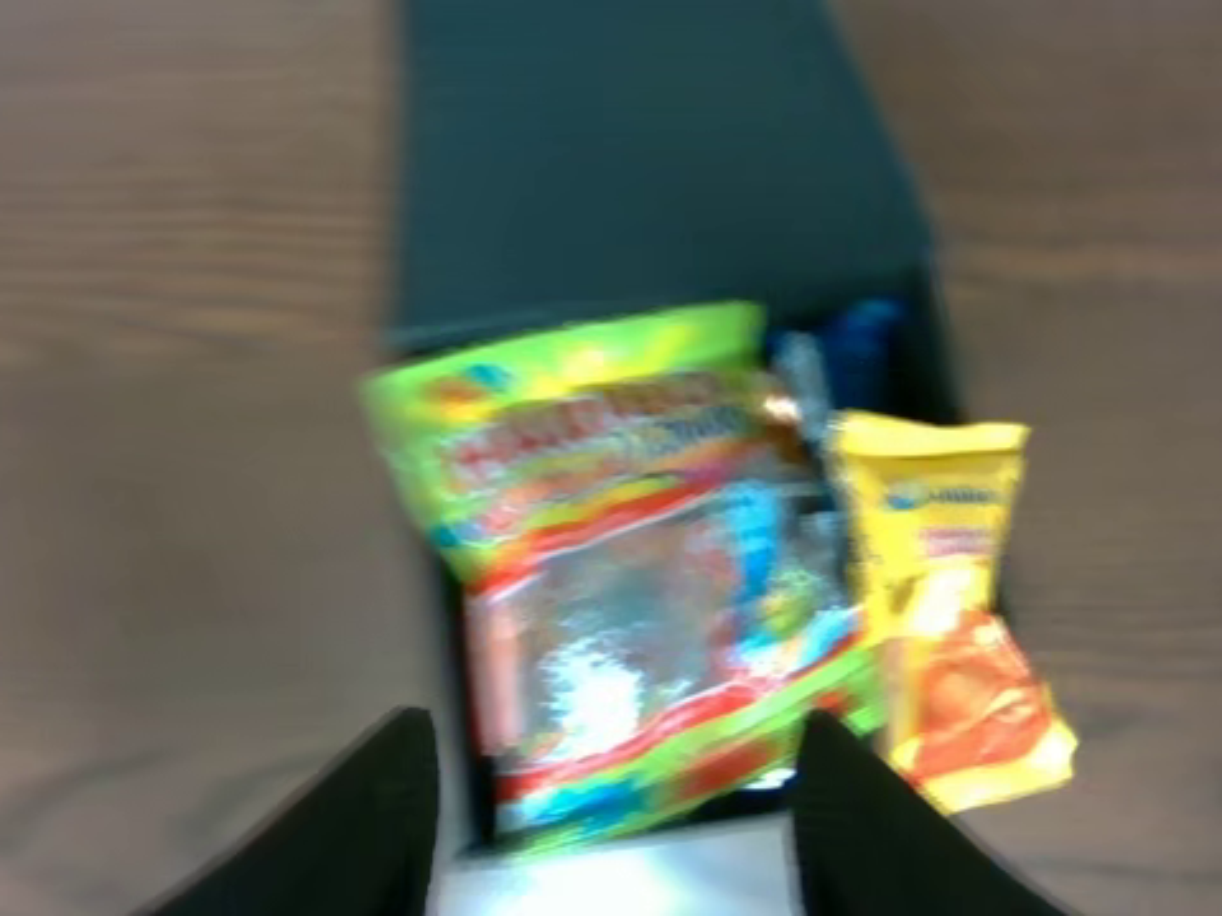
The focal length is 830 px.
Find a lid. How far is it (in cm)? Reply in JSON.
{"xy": [658, 166], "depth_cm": 33.2}
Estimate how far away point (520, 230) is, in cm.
31.9
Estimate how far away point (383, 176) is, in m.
0.39
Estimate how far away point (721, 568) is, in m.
0.28
